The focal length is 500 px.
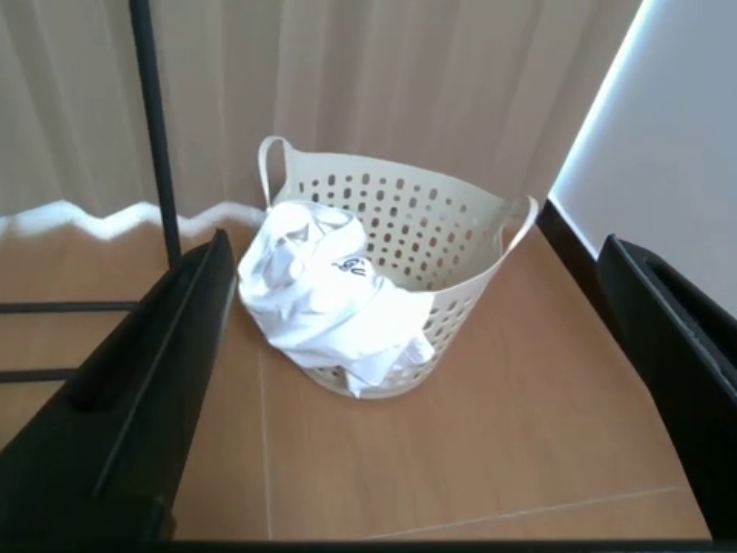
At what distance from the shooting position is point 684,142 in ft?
3.288

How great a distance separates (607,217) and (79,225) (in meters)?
1.280

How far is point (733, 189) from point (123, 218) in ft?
4.277

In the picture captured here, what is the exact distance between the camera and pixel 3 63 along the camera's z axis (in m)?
0.956

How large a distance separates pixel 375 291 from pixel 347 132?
1.993ft

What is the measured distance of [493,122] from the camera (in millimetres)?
1243

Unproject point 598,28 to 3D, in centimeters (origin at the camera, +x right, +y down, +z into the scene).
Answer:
(51.9, -56.1, 110.9)

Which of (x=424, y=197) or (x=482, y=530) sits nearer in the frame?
(x=482, y=530)

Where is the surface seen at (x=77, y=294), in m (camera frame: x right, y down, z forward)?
(-0.599, 0.036, 1.038)

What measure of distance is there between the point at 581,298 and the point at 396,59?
0.748m

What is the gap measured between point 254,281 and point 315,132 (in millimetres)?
560

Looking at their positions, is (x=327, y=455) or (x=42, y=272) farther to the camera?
(x=42, y=272)

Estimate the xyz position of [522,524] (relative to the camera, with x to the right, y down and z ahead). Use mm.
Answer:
(256, 411, 818)

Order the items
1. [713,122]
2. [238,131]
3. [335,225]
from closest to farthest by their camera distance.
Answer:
[335,225]
[713,122]
[238,131]

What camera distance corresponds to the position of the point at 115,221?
1.207 meters

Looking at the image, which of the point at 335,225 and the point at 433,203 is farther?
the point at 433,203

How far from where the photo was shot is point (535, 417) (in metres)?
0.982

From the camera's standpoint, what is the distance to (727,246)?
35.93 inches

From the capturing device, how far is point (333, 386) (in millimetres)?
929

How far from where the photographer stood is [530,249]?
55.11 inches

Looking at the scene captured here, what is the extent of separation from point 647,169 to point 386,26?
25.71 inches

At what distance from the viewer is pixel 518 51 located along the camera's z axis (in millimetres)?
1119

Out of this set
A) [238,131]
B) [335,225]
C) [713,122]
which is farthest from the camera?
[238,131]
